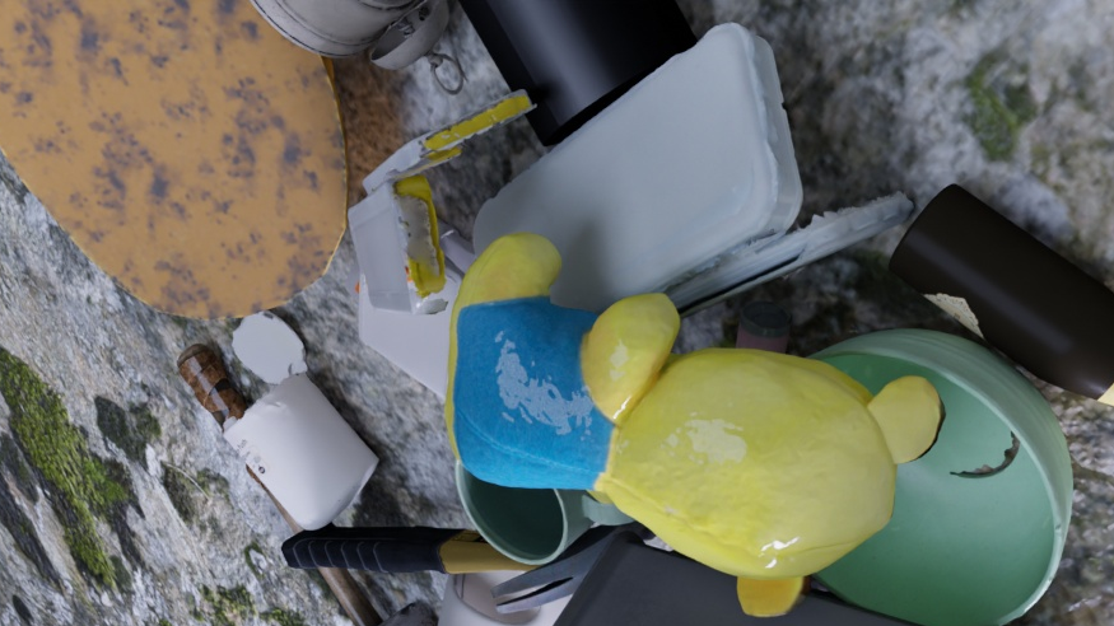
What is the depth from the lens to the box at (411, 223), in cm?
59.1
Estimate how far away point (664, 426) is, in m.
0.473
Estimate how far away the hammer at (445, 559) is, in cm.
78.6
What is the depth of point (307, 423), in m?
0.834
